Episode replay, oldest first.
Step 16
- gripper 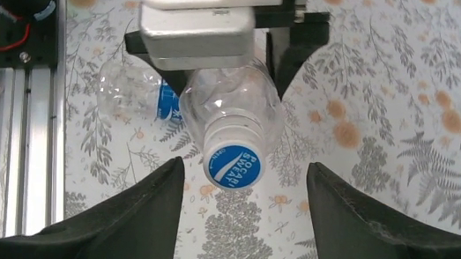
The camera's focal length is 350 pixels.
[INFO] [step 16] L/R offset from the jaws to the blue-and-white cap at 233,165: 0.2 inches left
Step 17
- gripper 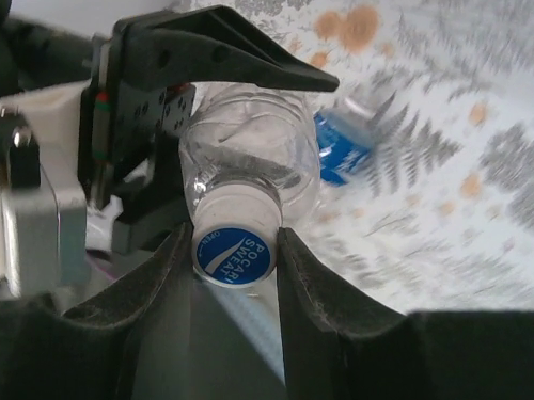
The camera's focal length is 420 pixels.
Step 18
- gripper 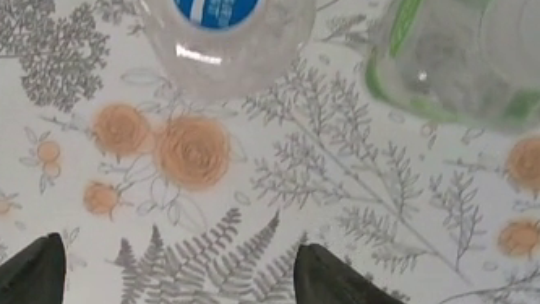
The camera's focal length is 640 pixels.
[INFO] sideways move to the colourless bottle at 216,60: 0.6 inches right
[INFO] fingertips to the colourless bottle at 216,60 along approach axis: 7.0 inches
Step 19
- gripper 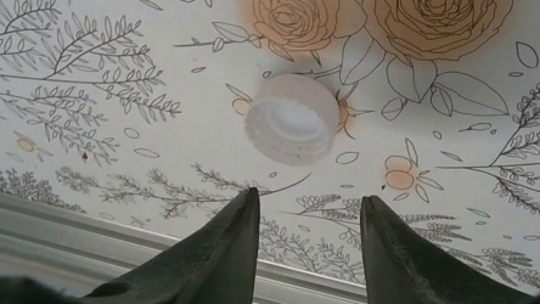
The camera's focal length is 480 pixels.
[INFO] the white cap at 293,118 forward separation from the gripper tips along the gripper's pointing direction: 1.3 inches
